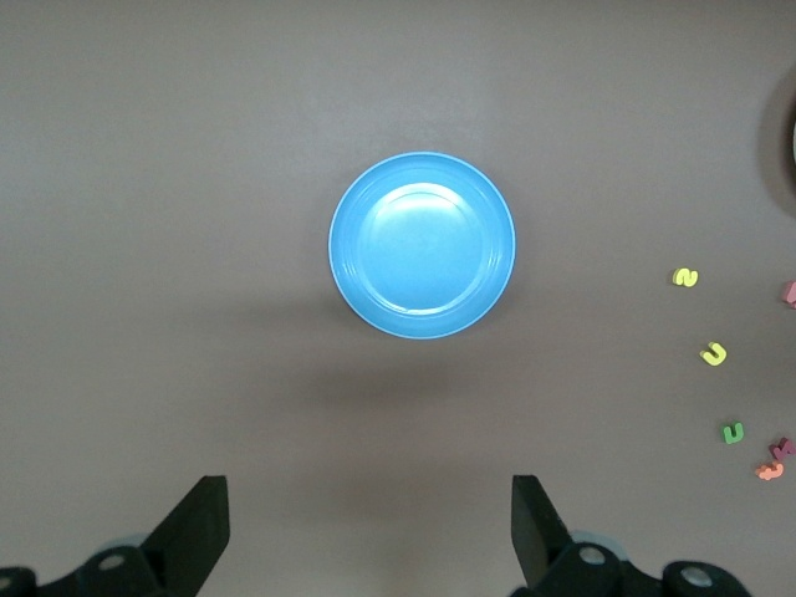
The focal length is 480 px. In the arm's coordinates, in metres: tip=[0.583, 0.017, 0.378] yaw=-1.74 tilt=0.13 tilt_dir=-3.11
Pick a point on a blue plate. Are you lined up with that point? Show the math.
Blue plate: at (423, 245)
Going straight down, the gripper lands at: (382, 286)
Gap right in the picture ≈ 0.045 m
Gap up in the picture ≈ 0.043 m
Picture right, in the arm's axes = (cos(yaw), sin(yaw)) = (cos(-1.74), sin(-1.74)) = (-0.168, -0.986)
Picture up, in the arm's axes = (-sin(yaw), cos(yaw)) = (0.986, -0.168)
Move = gap right * picture right + gap up * picture up = 0.045 * (-0.168, -0.986) + 0.043 * (0.986, -0.168) = (0.035, -0.052) m
Target = tip + move = (0.583, 0.017) + (0.035, -0.052) = (0.618, -0.035) m
Length of the move = sqrt(0.035^2 + (-0.052)^2) = 0.063 m
Lined up (within 0.02 m)? 0.063 >= 0.02, so no
